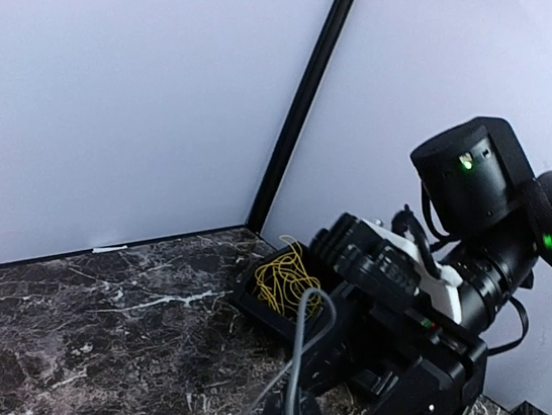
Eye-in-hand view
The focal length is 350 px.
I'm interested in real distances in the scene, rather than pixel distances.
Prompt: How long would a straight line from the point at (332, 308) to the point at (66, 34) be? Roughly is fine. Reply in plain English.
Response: The point at (332, 308) and the point at (66, 34) sit about 42 centimetres from each other.

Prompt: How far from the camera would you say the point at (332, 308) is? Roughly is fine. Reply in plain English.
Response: The point at (332, 308) is at a depth of 21 centimetres.

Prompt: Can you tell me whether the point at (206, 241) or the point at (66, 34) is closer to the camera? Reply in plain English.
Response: The nearer to the camera, of the point at (206, 241) and the point at (66, 34), is the point at (66, 34).

